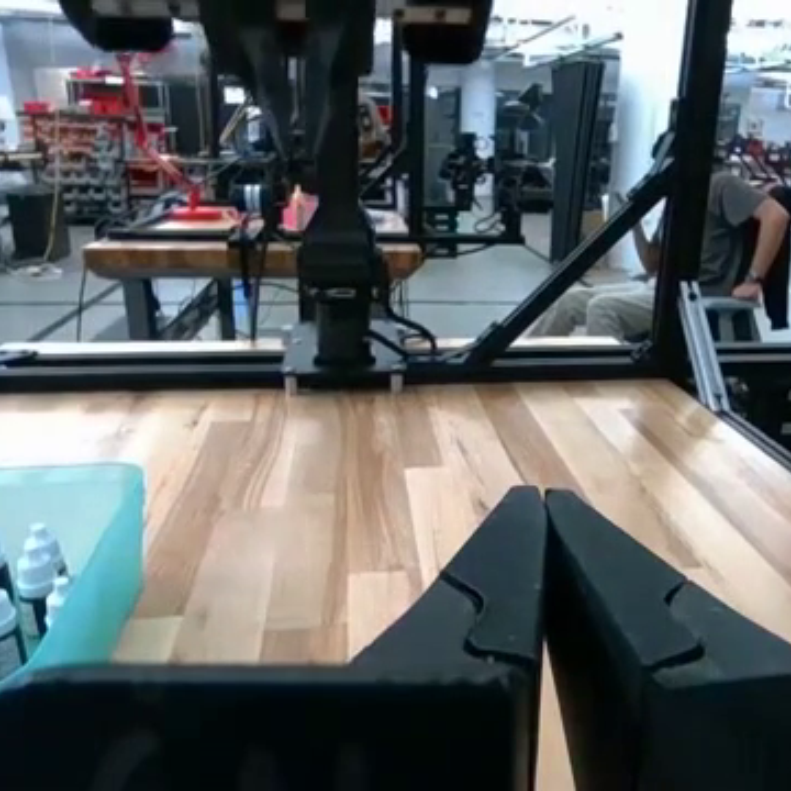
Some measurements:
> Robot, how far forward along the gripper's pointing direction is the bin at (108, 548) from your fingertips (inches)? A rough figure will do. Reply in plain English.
Ignoring sideways offset, the bin at (108, 548) is ahead of the fingertips along the gripper's axis by 8 in.
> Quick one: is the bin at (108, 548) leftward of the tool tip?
yes
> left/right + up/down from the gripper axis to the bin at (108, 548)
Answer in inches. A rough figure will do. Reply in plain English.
The sideways and vertical offset from the gripper's axis to the bin at (108, 548) is 8 in left and 5 in down.
